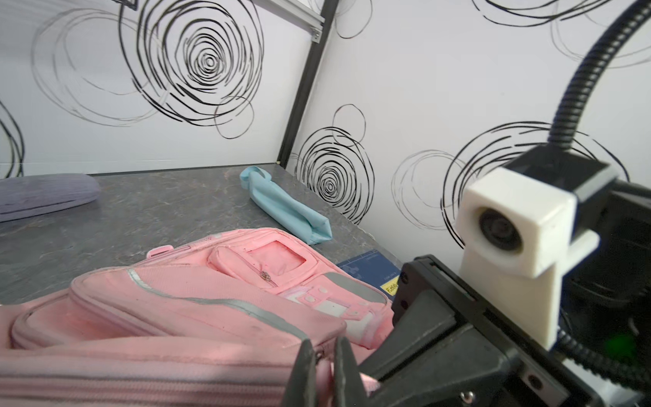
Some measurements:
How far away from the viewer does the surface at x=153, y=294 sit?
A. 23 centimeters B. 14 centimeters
A
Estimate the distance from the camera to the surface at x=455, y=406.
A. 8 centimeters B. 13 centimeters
B
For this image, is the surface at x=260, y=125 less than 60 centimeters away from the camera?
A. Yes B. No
B
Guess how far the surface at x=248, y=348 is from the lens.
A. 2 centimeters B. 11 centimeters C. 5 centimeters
B
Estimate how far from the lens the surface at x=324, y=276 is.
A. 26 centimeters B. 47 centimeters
B
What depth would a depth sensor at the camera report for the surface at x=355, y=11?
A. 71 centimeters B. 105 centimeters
A
